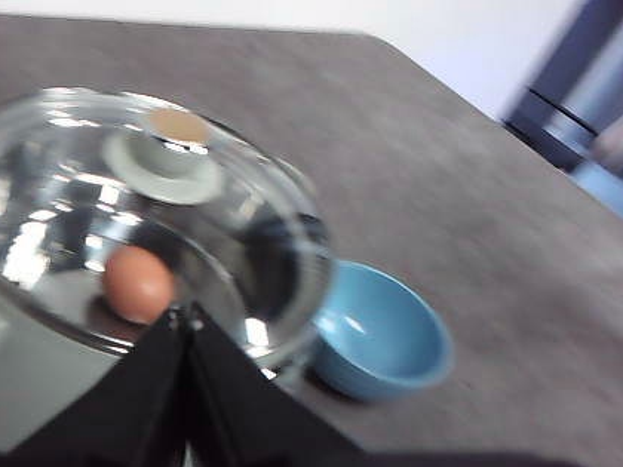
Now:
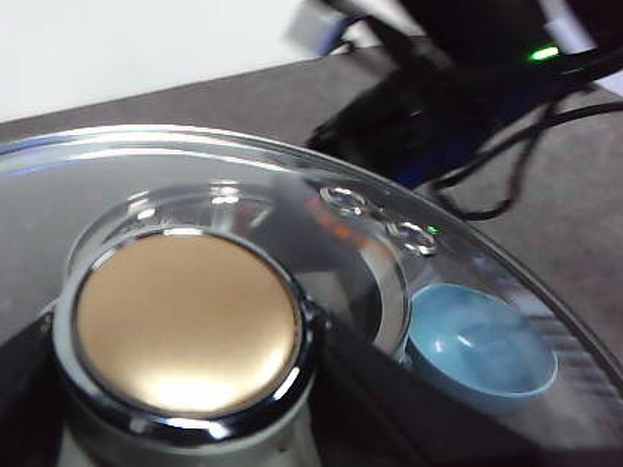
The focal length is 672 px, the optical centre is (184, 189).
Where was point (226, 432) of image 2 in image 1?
moved
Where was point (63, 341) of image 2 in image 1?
moved
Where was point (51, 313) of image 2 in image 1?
moved
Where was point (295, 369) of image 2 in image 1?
moved
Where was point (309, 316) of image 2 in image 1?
on the gripper
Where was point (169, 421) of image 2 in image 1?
moved
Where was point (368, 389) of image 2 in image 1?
on the gripper
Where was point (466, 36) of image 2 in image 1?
moved
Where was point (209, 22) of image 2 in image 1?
out of view
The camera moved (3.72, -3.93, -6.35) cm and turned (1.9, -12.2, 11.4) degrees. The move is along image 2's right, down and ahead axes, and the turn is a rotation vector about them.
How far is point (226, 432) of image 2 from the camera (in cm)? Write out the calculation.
In image 1: it moved, so can't triangulate
Estimated depth ~ 9.1 cm
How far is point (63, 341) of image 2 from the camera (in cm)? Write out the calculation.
In image 1: it moved, so can't triangulate
Estimated depth ~ 10.1 cm
